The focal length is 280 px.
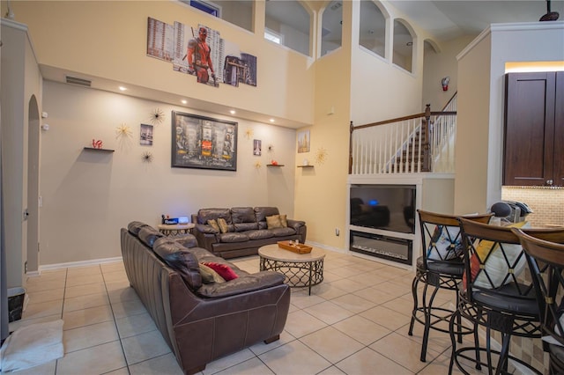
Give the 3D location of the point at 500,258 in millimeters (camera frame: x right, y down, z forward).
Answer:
(1343, 435, 1703)

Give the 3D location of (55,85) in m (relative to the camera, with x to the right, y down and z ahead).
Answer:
(-3.52, -1.59, 4.32)

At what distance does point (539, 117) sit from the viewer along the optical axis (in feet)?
9.60

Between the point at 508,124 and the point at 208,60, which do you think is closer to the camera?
the point at 508,124

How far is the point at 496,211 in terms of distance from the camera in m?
2.73

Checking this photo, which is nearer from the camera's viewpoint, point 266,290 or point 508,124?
point 266,290

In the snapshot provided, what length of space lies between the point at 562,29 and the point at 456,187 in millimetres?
1974

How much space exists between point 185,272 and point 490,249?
204cm

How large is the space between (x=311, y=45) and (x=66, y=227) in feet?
20.9

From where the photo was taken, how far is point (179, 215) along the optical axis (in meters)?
5.49

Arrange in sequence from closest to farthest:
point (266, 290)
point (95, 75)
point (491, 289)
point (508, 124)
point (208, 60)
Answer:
point (491, 289)
point (266, 290)
point (508, 124)
point (95, 75)
point (208, 60)

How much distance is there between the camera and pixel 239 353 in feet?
7.57

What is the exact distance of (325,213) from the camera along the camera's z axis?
6.38 m

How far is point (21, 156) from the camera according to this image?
118 inches

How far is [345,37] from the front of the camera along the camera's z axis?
601cm

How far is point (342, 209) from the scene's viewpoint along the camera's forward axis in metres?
5.99

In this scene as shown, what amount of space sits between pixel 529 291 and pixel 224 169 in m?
5.27

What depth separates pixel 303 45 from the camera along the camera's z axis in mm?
8352

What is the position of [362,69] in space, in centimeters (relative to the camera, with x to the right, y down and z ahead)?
(179, -261, 616)

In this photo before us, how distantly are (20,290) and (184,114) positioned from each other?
3.70 metres

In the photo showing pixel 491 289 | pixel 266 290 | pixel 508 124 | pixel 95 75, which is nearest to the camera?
pixel 491 289

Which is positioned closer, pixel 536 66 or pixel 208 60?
pixel 536 66

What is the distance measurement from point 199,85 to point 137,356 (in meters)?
4.33
